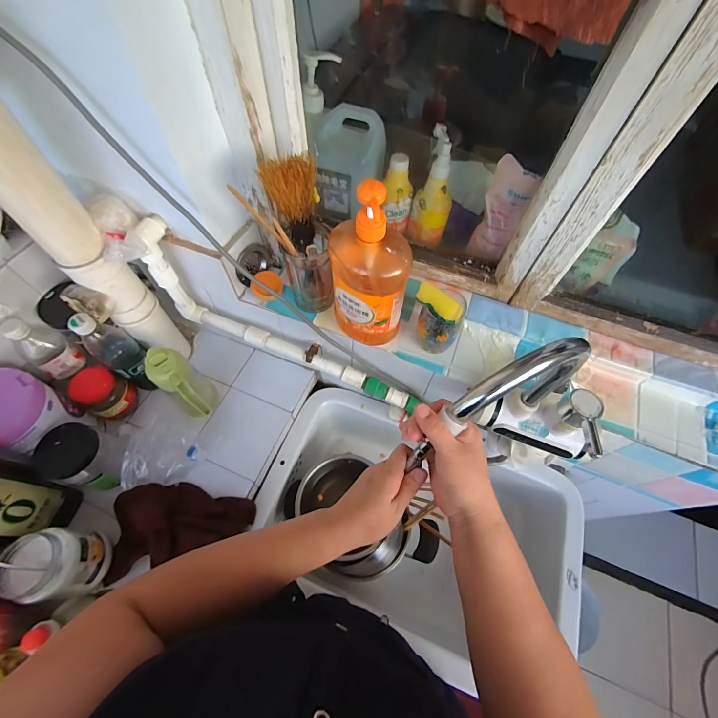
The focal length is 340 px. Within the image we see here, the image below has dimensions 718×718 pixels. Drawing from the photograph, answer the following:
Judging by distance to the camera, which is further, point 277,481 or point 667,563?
point 667,563

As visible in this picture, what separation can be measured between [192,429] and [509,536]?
579mm

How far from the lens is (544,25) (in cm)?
29.3

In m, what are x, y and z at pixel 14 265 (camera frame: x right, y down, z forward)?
(-0.558, -0.152, 0.552)

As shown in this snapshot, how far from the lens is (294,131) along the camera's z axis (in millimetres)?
488

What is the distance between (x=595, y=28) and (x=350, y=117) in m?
0.354

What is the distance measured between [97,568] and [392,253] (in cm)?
64.9

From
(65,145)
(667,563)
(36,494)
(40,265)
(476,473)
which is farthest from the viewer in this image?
(667,563)

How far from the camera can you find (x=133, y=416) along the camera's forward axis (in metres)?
0.698

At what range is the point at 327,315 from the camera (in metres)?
0.604

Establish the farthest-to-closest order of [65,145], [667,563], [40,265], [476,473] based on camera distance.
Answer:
1. [667,563]
2. [40,265]
3. [65,145]
4. [476,473]

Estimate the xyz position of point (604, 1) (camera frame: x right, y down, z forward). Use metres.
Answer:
(0.194, -0.282, 0.269)

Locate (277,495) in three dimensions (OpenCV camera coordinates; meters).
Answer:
(-0.159, 0.267, 0.666)

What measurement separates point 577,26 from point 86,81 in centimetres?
49.4

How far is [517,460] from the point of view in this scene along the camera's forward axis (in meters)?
0.560

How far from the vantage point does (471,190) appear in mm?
619

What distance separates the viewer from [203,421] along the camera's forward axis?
684mm

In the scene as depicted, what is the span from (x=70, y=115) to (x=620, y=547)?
1.974 m

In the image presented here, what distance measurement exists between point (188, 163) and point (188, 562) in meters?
0.466

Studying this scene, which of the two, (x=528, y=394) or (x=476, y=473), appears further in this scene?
(x=528, y=394)

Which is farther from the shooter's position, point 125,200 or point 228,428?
point 228,428

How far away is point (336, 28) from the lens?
3.851 ft

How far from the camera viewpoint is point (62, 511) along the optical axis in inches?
23.41
